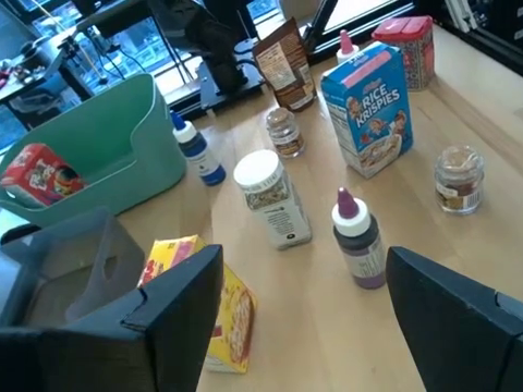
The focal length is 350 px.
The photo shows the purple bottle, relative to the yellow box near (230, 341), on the right.
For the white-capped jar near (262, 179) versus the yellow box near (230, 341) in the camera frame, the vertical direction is up.
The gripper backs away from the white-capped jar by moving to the right.
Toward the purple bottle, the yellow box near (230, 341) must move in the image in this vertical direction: up.
